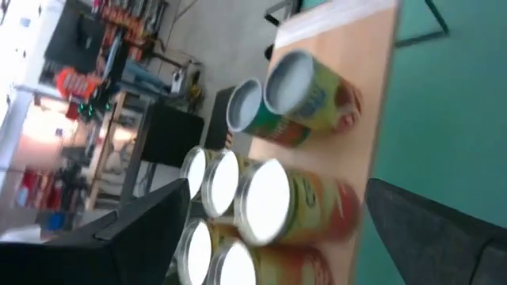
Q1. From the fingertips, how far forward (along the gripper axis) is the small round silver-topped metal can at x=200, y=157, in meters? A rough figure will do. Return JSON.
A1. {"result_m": 0.19}

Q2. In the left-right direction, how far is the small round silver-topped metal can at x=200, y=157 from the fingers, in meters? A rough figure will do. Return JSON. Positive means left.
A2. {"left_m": 0.08}

